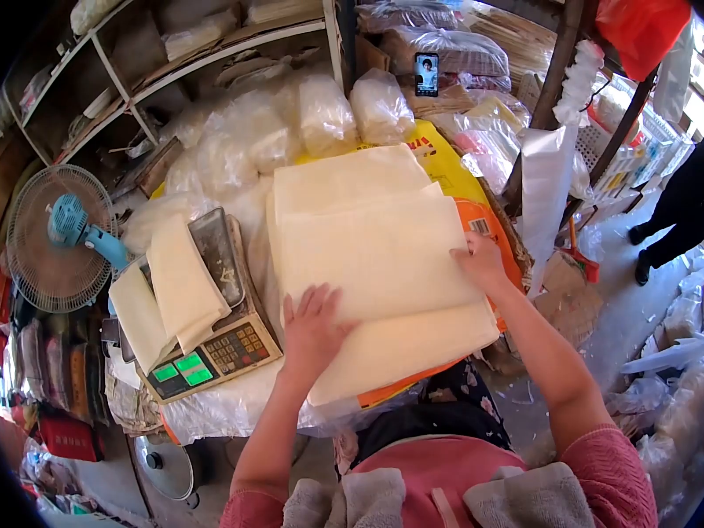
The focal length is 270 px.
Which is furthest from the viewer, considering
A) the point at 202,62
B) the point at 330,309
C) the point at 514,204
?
the point at 202,62

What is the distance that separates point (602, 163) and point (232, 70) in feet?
6.31

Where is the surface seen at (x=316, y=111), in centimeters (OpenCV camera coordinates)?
(-9.3, -36.9, 58.3)

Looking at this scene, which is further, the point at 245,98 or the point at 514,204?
the point at 245,98

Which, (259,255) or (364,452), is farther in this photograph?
(259,255)

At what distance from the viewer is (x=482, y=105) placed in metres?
0.69

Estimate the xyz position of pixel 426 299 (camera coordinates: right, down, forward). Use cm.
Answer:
(11.5, 5.5, 40.7)

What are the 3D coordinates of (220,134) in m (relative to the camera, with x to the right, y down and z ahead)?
(-0.353, -0.340, 0.600)

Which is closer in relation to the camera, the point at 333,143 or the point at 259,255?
the point at 259,255

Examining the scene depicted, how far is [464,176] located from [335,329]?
1.522ft

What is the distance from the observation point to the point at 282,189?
22.29 inches

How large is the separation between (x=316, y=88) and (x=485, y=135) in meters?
0.48

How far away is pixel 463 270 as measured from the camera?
40.5 centimetres

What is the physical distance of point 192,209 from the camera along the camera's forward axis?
551 millimetres

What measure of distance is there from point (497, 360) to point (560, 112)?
81.7cm

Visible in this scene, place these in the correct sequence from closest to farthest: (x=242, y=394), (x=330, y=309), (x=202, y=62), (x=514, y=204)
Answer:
1. (x=330, y=309)
2. (x=242, y=394)
3. (x=514, y=204)
4. (x=202, y=62)

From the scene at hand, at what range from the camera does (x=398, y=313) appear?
40.0 cm

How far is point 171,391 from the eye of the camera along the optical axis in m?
0.43

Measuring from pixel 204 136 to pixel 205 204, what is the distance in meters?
0.25

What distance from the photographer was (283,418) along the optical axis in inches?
11.91

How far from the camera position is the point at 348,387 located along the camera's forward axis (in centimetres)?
38.8

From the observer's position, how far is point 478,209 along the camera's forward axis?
54.4cm

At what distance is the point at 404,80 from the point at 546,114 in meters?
0.69
